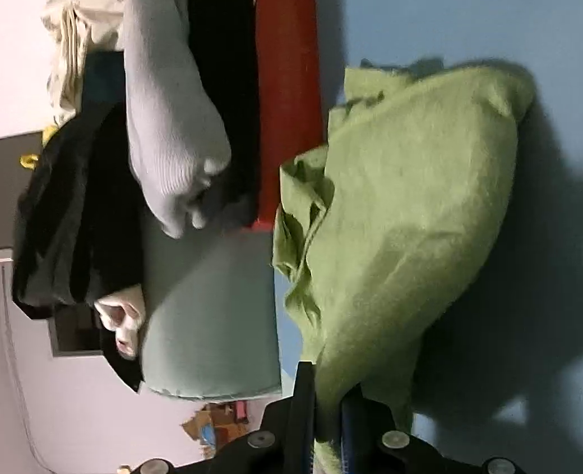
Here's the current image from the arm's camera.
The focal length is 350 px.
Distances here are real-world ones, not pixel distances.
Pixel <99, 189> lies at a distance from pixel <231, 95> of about 23.0 centimeters.
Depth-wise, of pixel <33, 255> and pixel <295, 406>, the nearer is pixel <295, 406>.
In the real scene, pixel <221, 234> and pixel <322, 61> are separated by 25.2 centimeters, point to point.
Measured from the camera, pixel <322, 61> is 30.8 centimeters away.
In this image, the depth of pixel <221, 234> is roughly 45.0 centimeters.
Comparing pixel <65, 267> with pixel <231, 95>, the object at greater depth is pixel <65, 267>.
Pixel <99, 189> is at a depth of 38.4 centimeters.
